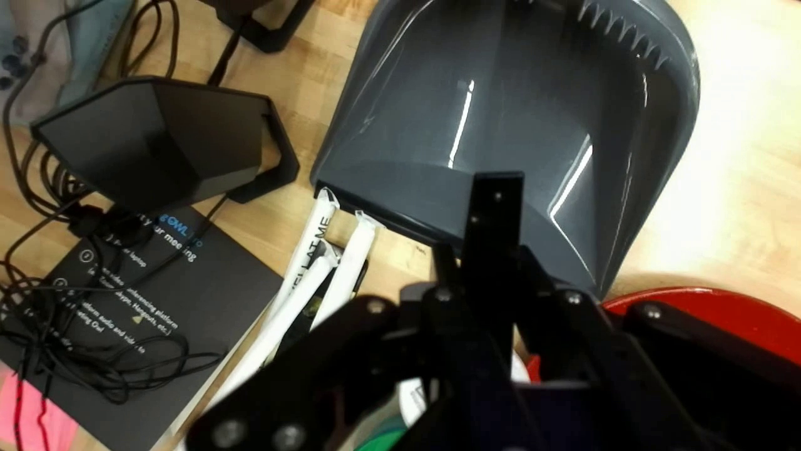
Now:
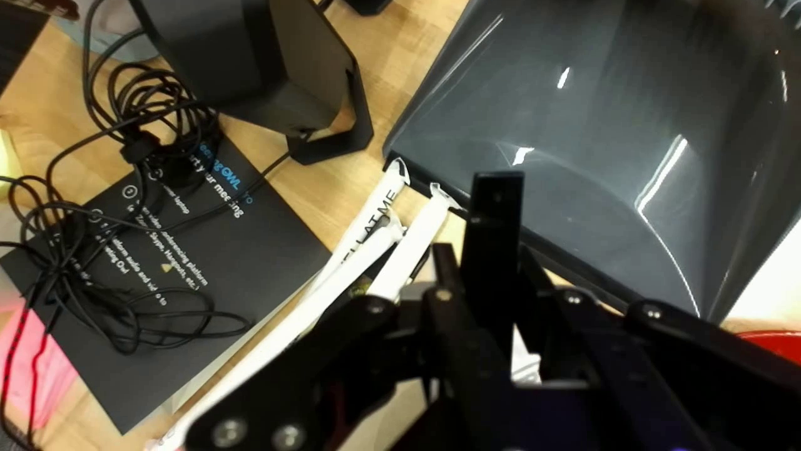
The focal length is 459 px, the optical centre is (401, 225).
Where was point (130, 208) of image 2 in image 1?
[91, 271]
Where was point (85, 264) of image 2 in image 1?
[63, 331]
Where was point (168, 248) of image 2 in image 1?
[135, 301]
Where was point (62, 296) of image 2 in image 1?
[49, 365]
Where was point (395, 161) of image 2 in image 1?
[323, 190]
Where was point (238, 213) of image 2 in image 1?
[191, 257]
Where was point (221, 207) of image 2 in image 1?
[175, 255]
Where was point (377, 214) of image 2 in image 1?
[315, 240]
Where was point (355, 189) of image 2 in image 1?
[293, 218]
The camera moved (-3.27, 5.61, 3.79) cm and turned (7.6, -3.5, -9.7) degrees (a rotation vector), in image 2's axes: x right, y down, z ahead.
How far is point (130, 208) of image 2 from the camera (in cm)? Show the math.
Same point in image 1: (91, 271)
Lens distortion: small
Corrected for the turn = (91, 271) rotated by (-7.6, 3.5, 9.7) degrees = (118, 280)
Parallax in y = 280 - 208 = 72 px
Pixels from centre = 280 - 225 = 55 px
Depth = (focal length * move down - pixels from centre * move ahead) / parallax = (459 * 5.61 - 55 * 3.79) / 72 = (2574.99 - 208.45) / 72 = 2366.54 / 72 = 32.9 cm
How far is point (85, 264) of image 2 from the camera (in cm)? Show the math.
Same point in image 1: (63, 331)
Lens distortion: small
Corrected for the turn = (63, 331) rotated by (-7.6, 3.5, 9.7) degrees = (77, 334)
Parallax in y = 334 - 264 = 70 px
Pixels from centre = 334 - 225 = 109 px
Depth = (focal length * move down - pixels from centre * move ahead) / parallax = (459 * 5.61 - 109 * 3.79) / 70 = (2574.99 - 413.11) / 70 = 2161.88 / 70 = 30.9 cm
